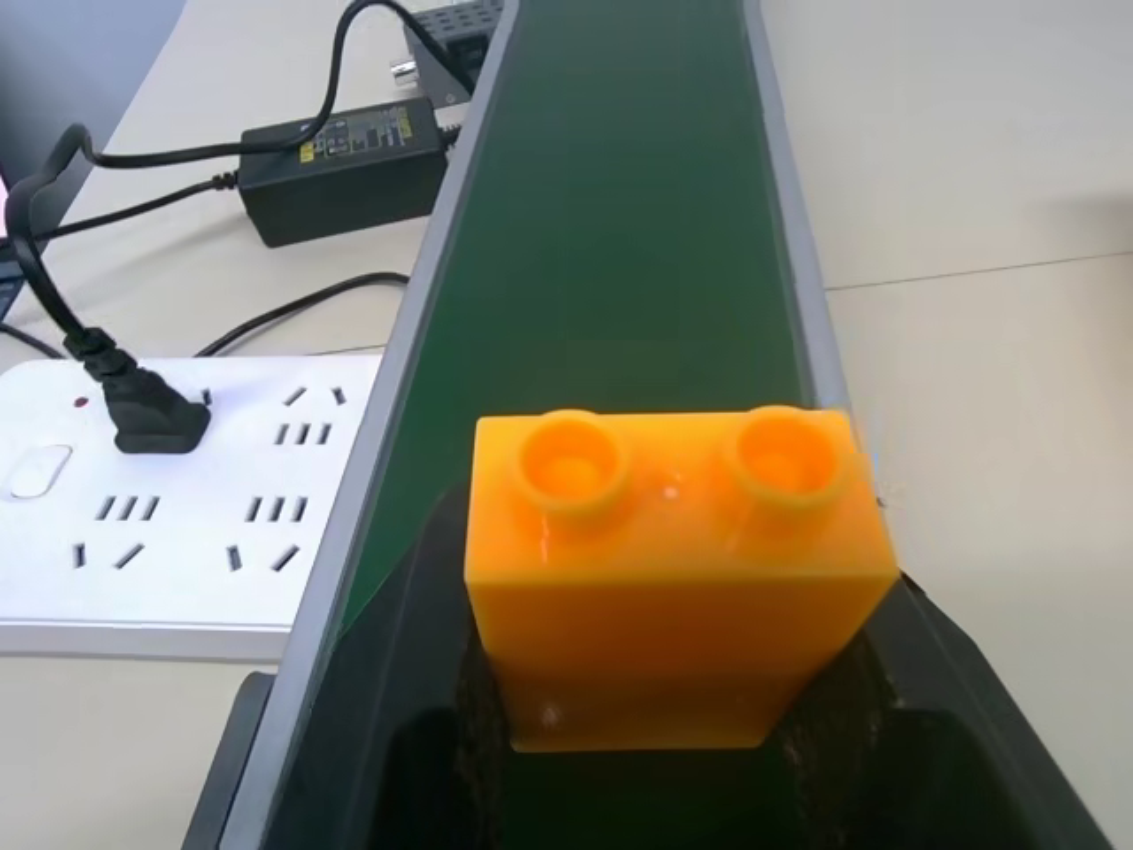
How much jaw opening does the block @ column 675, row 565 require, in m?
Width-wise, the block @ column 675, row 565 comes in at 0.037 m.
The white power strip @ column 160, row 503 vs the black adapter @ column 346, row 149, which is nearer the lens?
Weighing the white power strip @ column 160, row 503 against the black adapter @ column 346, row 149 for camera distance, the nearer is the white power strip.
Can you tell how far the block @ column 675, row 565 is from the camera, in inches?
The block @ column 675, row 565 is at a depth of 2.3 in.
